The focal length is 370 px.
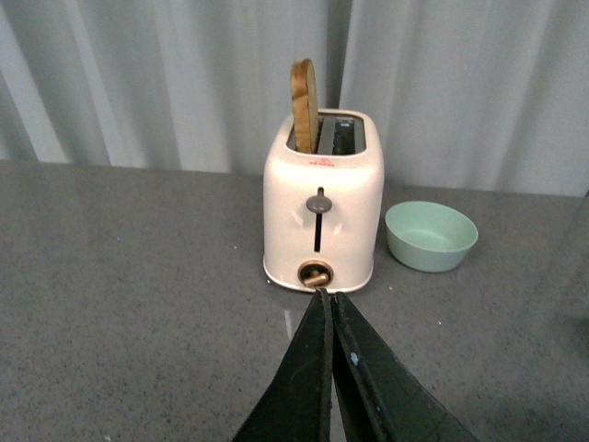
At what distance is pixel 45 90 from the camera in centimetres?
66.2

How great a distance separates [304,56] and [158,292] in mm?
407

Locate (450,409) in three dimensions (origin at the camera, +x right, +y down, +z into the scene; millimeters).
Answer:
(137, 160, 318)

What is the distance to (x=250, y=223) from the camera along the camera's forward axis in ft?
1.863

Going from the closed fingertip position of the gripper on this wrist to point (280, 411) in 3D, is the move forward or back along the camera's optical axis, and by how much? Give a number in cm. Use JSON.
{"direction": "back", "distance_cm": 4.2}

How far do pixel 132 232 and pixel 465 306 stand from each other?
1.518ft

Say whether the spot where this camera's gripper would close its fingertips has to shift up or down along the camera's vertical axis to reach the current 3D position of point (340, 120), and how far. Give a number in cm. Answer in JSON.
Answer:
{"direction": "up", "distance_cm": 16.6}

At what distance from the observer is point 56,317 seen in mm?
401

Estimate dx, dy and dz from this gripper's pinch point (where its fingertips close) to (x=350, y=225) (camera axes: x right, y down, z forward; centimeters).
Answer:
(4.7, -2.2, 26.5)

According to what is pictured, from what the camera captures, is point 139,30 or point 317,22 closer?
point 317,22

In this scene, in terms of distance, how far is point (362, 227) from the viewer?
1.223ft

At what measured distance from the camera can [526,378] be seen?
344 millimetres

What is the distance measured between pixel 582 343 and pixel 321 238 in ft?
0.965

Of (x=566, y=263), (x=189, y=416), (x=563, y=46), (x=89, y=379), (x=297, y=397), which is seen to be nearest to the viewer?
(x=297, y=397)

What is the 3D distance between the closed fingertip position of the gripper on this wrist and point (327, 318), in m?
0.018

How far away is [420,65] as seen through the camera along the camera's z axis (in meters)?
0.565

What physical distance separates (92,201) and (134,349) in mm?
359

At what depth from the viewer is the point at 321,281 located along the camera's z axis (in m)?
0.390

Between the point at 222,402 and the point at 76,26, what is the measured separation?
0.599m

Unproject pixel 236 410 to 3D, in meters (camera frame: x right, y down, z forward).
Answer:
(-0.050, 0.158, 0.313)

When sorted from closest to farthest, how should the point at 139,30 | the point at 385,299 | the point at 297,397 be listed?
1. the point at 297,397
2. the point at 385,299
3. the point at 139,30

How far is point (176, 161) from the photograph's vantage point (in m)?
0.732

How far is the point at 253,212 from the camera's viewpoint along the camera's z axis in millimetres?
599

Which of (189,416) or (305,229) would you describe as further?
(305,229)

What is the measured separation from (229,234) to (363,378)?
1.597 feet

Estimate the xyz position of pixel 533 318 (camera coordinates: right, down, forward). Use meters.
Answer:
(0.269, 0.103, 0.409)
